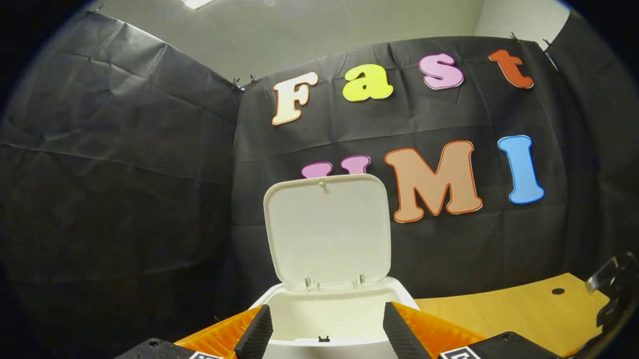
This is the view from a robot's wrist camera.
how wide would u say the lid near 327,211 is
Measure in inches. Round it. 8 in
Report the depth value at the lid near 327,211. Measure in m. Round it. 0.34 m
